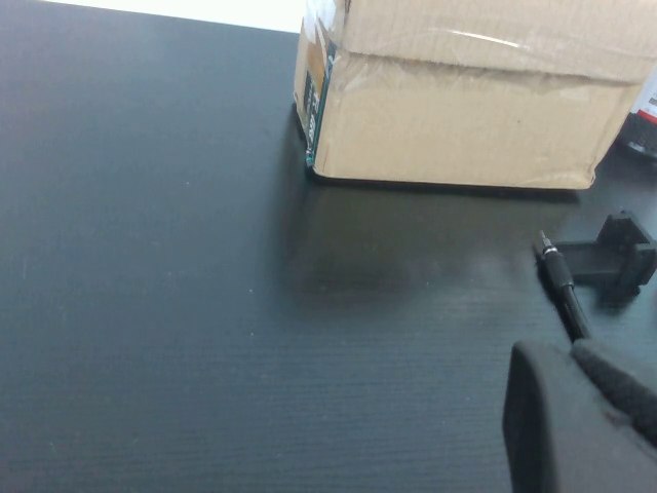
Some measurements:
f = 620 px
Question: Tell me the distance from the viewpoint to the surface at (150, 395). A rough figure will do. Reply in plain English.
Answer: The surface at (150, 395) has a depth from the camera of 0.26 m.

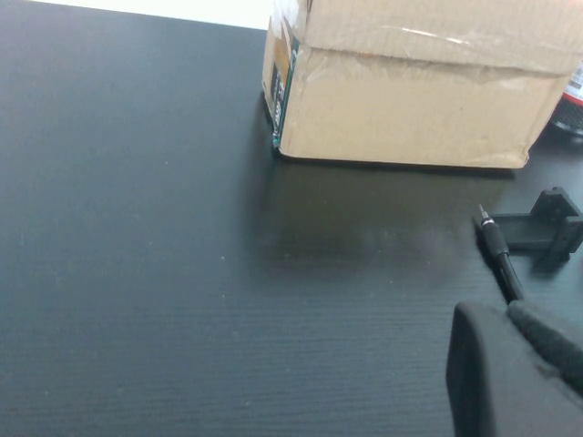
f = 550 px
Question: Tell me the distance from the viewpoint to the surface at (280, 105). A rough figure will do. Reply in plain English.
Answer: The surface at (280, 105) has a depth from the camera of 0.40 m.

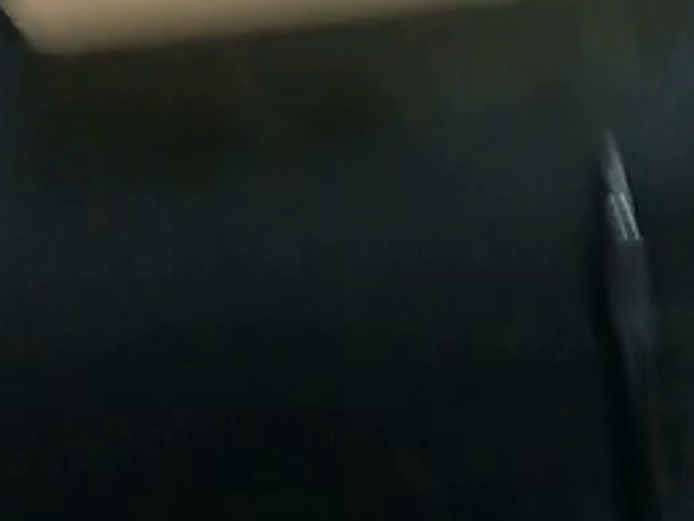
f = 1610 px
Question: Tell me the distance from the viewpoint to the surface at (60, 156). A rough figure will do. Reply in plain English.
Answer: The surface at (60, 156) has a depth from the camera of 0.37 m.

